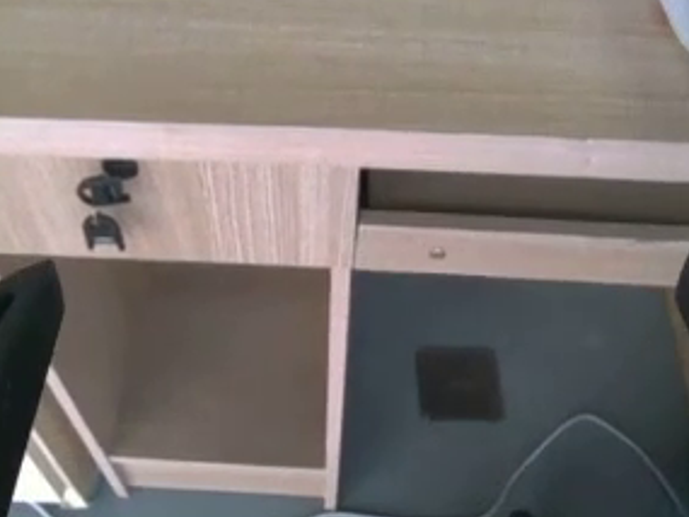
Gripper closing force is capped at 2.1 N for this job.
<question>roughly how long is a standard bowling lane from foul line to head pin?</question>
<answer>It's about 18.3 m, or 60 feet.</answer>
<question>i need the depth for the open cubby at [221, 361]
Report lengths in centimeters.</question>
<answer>98.0cm.</answer>
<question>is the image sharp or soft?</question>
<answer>Soft, a bit blurry</answer>
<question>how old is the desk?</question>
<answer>Can't tell the desk's age from a photo.</answer>
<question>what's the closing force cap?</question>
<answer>2.1 N</answer>
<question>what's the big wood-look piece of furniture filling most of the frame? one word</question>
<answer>Desk</answer>
